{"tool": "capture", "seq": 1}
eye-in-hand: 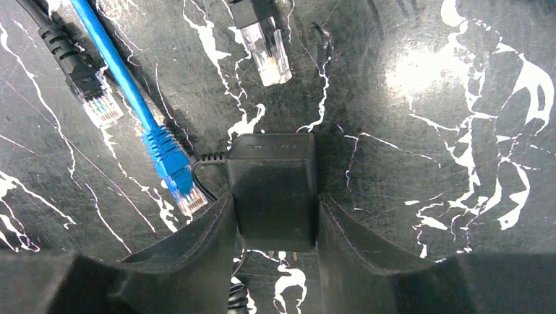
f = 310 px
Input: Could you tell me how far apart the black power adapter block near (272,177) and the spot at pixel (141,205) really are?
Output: 0.098 metres
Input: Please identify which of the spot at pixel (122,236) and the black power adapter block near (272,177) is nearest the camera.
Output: the black power adapter block near (272,177)
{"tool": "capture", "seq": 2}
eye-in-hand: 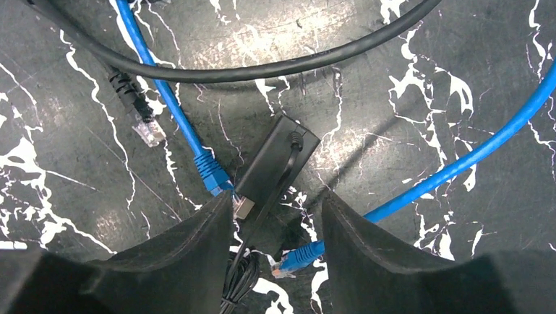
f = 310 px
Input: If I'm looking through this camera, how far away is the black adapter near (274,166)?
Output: 0.166 metres
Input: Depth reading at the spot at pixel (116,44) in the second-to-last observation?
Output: 0.136 metres
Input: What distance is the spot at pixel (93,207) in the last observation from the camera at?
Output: 0.203 metres
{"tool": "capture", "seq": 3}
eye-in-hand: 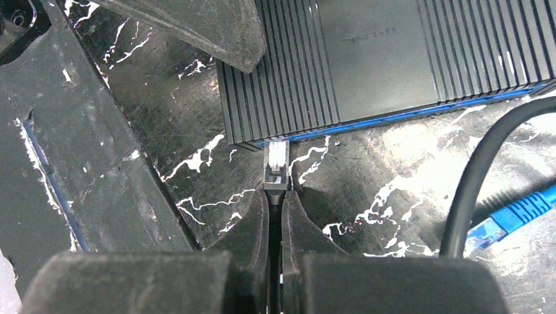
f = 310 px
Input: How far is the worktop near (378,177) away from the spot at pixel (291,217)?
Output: 0.061 metres
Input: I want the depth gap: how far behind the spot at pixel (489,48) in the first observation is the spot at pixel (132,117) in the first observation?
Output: 0.041 metres
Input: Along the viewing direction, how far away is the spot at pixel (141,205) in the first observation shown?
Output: 0.180 metres
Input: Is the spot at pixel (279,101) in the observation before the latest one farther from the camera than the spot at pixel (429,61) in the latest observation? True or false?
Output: true
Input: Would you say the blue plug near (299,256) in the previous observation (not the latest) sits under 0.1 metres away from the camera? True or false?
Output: false
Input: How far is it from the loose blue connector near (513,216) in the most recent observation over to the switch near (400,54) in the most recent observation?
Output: 0.077 metres
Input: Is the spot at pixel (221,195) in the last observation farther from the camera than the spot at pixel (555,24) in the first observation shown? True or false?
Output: true
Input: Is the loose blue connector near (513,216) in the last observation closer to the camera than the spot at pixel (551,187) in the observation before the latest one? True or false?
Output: true
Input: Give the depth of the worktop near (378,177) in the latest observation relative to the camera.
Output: 0.149 metres
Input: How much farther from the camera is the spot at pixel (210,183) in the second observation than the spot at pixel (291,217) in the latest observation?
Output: 0.075 metres
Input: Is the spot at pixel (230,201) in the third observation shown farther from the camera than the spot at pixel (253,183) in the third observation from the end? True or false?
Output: true
